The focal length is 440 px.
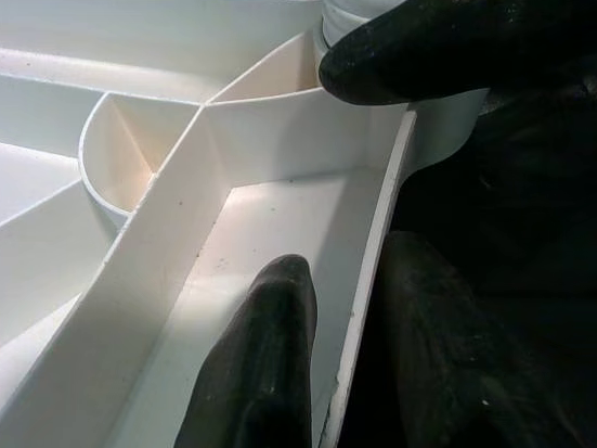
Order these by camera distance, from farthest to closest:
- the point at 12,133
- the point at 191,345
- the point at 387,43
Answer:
the point at 12,133, the point at 191,345, the point at 387,43

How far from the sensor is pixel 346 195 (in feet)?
0.519

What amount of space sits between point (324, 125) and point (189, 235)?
6.0cm

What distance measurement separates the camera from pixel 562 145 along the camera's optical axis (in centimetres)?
16.9

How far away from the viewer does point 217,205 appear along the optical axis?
0.552ft

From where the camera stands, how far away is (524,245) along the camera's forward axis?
14.4 cm

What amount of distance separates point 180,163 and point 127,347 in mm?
59

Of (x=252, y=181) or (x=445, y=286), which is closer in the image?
(x=445, y=286)

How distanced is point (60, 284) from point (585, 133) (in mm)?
203

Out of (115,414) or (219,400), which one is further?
(115,414)

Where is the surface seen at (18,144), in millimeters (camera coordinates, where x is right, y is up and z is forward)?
(-131, 37, 205)

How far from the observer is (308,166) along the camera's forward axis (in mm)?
166

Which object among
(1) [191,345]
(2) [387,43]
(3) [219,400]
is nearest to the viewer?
(3) [219,400]

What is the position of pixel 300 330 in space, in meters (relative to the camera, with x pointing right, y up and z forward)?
(0.000, -0.017, 0.072)

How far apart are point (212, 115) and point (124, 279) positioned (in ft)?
0.208

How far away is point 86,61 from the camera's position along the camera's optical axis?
0.234 m

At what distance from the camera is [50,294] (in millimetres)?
150

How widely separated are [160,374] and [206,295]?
0.028m

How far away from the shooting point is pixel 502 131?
0.566 ft

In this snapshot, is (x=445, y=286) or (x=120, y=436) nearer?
(x=445, y=286)

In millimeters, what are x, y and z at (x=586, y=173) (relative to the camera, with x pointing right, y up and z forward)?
(106, 19, 161)

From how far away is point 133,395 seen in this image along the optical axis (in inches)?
4.96
